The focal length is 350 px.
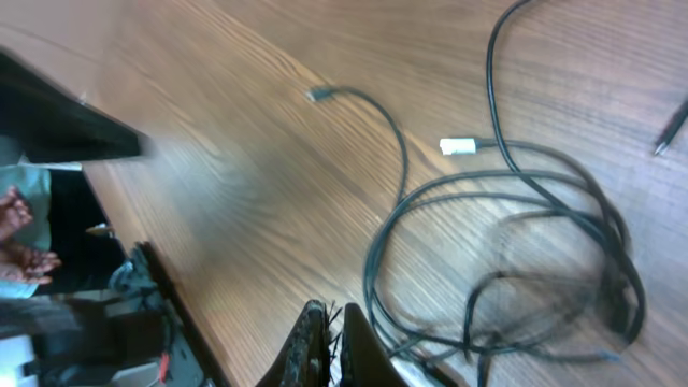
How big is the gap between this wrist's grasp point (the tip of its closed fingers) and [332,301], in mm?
277

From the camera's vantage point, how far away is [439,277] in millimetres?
305

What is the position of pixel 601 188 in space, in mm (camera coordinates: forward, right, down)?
(249, 188, -2)

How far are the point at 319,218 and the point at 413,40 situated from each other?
20.5cm

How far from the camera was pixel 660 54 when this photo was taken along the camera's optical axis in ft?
0.785

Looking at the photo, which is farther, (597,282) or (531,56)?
(531,56)

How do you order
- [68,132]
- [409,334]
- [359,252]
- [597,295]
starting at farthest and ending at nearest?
1. [359,252]
2. [409,334]
3. [597,295]
4. [68,132]

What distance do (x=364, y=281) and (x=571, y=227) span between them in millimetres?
181

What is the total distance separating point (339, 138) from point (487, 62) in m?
0.160

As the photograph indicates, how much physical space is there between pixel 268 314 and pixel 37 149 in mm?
288

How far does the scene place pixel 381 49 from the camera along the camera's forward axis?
36.1 centimetres

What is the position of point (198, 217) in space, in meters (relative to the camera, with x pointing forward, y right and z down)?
(0.495, -0.203, 0.037)

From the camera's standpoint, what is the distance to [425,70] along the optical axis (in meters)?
0.333

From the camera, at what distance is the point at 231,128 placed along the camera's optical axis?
476 mm

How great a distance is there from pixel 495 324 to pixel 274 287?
23.8 centimetres

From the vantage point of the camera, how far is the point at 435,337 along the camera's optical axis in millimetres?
300

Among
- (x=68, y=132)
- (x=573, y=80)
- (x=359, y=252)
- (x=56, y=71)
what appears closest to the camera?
(x=68, y=132)

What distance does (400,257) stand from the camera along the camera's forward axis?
1.068 ft

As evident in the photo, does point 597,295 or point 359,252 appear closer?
point 597,295

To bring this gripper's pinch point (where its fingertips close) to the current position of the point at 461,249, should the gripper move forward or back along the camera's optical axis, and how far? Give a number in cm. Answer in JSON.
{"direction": "forward", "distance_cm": 20.2}

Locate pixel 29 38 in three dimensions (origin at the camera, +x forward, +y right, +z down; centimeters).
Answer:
(63.3, -57.0, -28.1)

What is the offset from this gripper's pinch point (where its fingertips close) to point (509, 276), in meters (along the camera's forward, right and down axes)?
(0.180, 0.133, 0.033)

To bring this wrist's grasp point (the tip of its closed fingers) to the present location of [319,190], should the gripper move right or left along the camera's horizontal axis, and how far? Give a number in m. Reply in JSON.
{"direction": "left", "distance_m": 0.023}

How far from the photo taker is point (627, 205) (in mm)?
240

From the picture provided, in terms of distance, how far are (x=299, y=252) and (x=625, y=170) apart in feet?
0.981

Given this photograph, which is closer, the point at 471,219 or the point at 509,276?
the point at 509,276

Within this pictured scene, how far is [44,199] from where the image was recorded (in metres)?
0.904
